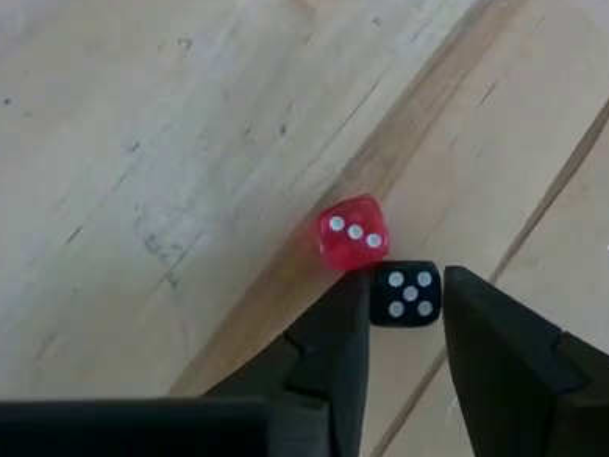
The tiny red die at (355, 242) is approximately 1.4 cm in width.
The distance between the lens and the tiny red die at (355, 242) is 10.3 cm.
